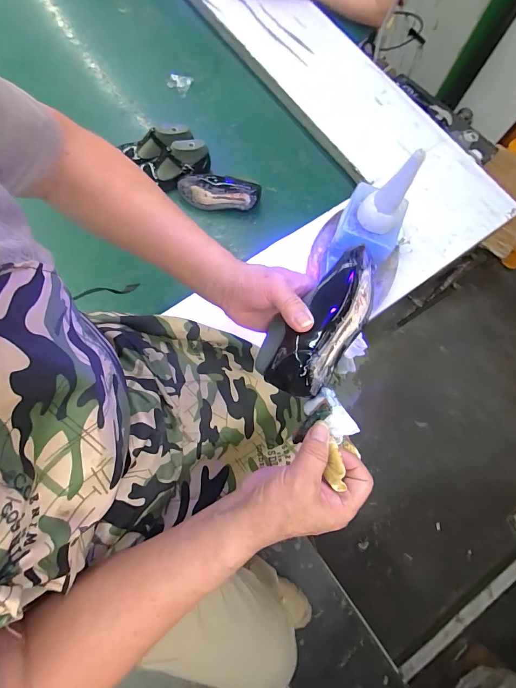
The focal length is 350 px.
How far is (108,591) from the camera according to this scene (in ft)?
0.971

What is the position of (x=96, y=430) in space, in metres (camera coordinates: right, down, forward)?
(-0.133, 0.072, 0.282)

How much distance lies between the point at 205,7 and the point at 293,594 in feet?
5.247

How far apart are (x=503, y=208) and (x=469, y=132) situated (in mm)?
371

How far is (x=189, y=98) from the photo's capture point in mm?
906

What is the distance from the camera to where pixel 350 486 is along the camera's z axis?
0.312m

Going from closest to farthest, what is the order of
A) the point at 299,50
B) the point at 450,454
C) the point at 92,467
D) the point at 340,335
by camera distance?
the point at 92,467
the point at 340,335
the point at 299,50
the point at 450,454

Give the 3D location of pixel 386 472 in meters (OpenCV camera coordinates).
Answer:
(0.504, 0.507, 1.381)

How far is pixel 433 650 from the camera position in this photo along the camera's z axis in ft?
3.745

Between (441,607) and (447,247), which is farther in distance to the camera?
(441,607)

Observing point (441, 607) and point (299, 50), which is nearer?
point (299, 50)

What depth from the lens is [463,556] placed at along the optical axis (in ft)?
4.113

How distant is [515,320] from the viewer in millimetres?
1606

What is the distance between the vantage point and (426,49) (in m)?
1.456

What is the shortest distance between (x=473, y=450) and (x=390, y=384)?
0.410m

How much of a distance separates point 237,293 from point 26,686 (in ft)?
1.218

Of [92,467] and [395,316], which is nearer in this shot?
[92,467]

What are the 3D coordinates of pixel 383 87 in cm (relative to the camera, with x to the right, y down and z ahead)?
(31.2, -63.8, 88.0)

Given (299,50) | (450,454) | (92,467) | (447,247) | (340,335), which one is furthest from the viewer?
(450,454)

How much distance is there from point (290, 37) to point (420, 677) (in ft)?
6.409

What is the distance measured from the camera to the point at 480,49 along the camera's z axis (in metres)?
1.365

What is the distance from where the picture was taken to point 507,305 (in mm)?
1621

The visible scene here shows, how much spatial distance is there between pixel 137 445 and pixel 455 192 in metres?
0.843
